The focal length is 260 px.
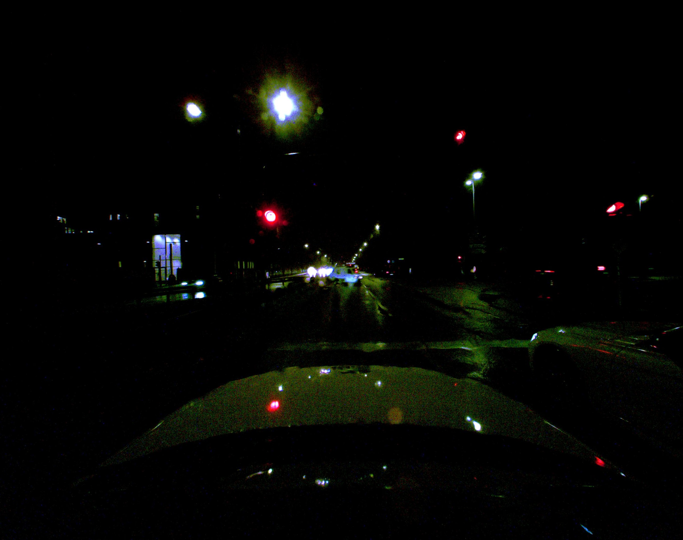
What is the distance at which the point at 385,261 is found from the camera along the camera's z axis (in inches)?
2085

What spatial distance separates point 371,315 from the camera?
859 centimetres

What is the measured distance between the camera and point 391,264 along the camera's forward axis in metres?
52.7

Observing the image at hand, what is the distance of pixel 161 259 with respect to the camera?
2797cm

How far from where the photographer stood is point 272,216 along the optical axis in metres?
8.87

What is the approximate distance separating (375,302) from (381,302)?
24cm

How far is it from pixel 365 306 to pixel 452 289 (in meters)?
9.08

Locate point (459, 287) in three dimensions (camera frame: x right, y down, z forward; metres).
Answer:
(8.16, 1.32, 18.46)

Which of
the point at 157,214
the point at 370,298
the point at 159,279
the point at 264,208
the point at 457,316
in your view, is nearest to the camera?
the point at 457,316

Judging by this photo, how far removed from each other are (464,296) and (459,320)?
20.4ft

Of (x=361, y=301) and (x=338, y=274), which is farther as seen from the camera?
(x=338, y=274)

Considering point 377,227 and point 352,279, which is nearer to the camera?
point 352,279

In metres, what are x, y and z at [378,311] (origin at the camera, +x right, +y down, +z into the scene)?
(1.15, 1.51, 9.01)

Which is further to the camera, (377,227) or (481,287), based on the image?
(377,227)

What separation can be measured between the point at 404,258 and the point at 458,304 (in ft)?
119

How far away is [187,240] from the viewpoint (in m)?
42.6

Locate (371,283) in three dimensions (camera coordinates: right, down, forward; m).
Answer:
(2.42, 1.43, 24.16)

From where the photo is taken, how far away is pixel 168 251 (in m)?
28.4

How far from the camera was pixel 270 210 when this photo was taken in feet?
29.2

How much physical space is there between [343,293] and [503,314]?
53.4ft

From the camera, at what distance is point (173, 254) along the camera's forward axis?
28.6 m

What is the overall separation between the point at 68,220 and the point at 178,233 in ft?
154

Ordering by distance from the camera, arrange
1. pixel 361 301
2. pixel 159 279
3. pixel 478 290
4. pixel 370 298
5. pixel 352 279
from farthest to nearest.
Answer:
pixel 159 279
pixel 352 279
pixel 478 290
pixel 370 298
pixel 361 301
